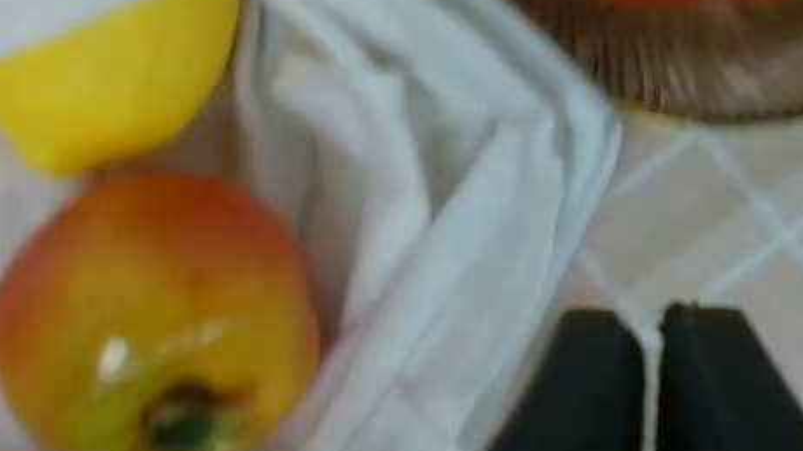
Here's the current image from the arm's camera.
the lemon length estimate:
5.9 centimeters
the lemon depth:
37.7 centimeters
